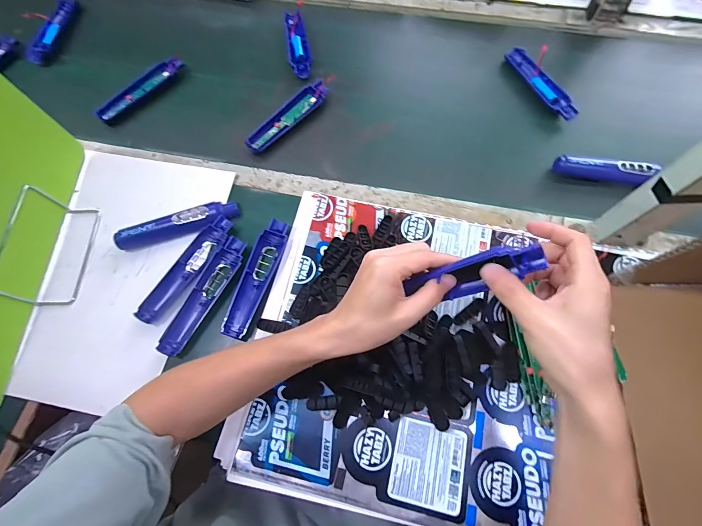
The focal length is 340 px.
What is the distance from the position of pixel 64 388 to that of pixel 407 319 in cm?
45.0

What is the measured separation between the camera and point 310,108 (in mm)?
585

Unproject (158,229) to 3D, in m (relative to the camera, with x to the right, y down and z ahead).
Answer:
(-0.277, -0.048, 0.501)

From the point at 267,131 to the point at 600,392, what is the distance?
553 millimetres

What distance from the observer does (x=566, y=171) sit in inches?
20.16

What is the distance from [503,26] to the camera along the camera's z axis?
645 mm

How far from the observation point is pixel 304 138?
580 mm

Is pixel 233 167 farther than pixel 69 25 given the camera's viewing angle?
No

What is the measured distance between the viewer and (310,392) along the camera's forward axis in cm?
41.8

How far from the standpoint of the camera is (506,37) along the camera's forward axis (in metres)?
0.640

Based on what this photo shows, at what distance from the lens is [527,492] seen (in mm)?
368

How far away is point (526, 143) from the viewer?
0.562 meters

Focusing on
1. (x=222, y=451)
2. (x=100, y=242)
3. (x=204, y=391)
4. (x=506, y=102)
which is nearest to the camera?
(x=204, y=391)

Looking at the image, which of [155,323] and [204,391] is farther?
[155,323]

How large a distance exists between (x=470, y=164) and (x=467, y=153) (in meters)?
0.021

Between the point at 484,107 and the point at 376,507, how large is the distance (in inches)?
24.36

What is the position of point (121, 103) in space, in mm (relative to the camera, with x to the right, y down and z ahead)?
(-397, -277, 607)

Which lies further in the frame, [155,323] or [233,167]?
[233,167]

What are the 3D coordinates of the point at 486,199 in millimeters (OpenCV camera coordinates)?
(215, -101, 538)

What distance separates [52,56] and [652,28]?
1.159 meters

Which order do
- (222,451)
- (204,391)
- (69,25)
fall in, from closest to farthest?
(204,391) → (222,451) → (69,25)

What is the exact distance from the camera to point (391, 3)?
672 mm

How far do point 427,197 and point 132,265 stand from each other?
0.444m
